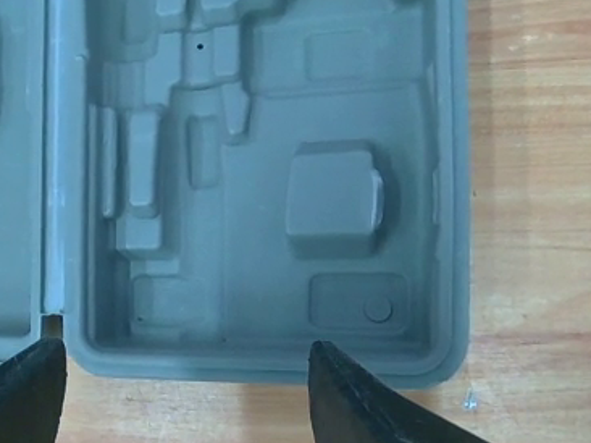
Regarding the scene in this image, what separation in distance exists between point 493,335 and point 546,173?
0.051 m

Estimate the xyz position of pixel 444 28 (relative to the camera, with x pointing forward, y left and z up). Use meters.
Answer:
(0.183, -0.040, 0.052)

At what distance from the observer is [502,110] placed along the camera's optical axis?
20.4 centimetres

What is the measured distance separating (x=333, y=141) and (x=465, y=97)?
0.041m

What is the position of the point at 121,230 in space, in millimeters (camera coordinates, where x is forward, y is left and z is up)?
(202, 57, -3)

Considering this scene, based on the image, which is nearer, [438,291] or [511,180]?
[438,291]

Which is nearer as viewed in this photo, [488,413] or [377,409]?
[377,409]

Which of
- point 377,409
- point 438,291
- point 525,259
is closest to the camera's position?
point 377,409

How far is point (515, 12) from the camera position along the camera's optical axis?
206mm

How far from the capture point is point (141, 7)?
0.700 feet

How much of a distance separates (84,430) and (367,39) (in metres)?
0.162

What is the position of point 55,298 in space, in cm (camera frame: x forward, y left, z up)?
(19.4, 7.7, -2.5)

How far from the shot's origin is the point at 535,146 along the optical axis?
0.201m

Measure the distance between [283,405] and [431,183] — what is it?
0.274 ft

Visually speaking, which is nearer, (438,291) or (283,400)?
(438,291)

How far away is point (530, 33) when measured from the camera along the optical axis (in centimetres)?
20.5

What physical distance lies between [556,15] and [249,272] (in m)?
0.120

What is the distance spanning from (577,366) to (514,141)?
69 millimetres

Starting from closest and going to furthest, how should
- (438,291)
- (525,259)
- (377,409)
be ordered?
(377,409), (438,291), (525,259)

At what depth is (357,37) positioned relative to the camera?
20.5 centimetres

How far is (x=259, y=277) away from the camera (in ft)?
0.660

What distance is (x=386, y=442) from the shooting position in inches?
3.47

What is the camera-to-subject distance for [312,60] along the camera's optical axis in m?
0.206
